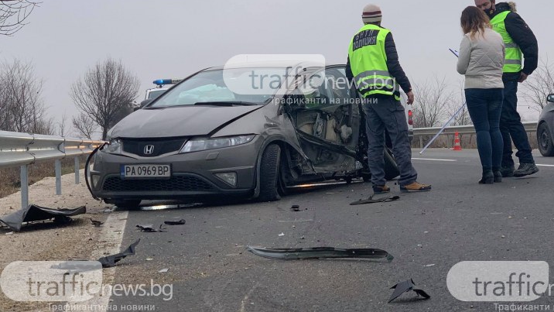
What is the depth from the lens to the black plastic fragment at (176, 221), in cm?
671.7
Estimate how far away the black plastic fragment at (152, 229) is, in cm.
634.4
